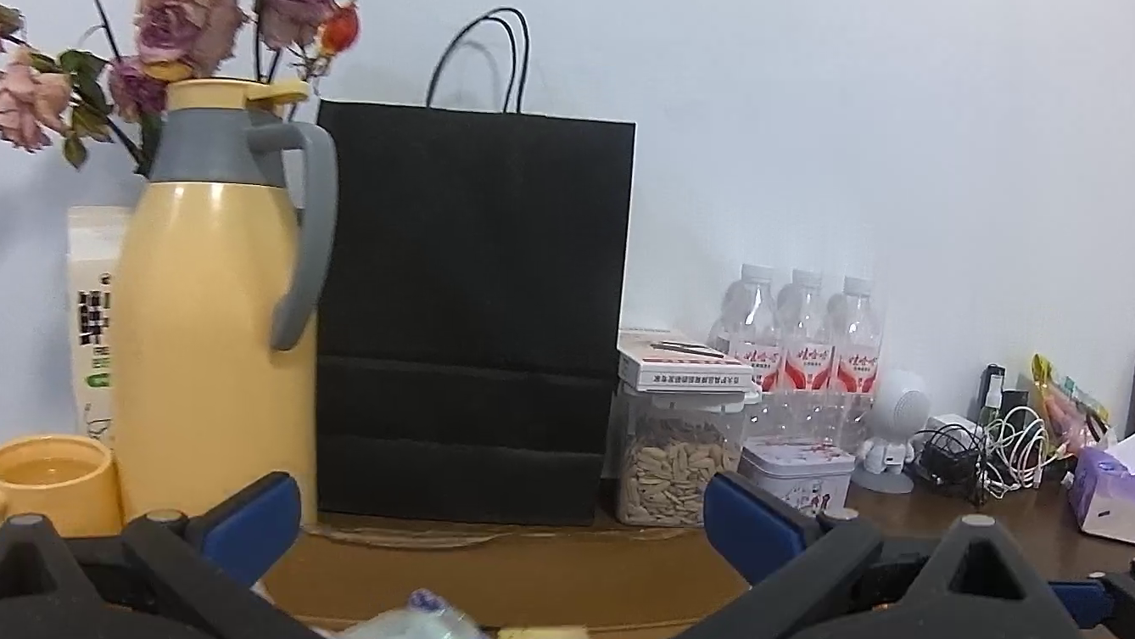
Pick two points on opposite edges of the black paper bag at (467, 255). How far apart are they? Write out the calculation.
True size ~ 32.8 cm
Edges: (451, 518), (477, 113)
Apparent size = sqrt((477 - 451)**2 + (518 - 113)**2) = 406 px
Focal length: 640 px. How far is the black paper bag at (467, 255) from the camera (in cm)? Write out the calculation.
Depth = focal length * true size / apparent size = 640 * 32.8 / 406 = 51.7 cm
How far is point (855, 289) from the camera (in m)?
0.603
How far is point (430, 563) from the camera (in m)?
0.333
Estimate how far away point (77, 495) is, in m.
0.308
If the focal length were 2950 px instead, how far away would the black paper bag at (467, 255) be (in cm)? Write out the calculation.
Depth = focal length * true size / apparent size = 2950 * 32.8 / 406 = 238.3 cm
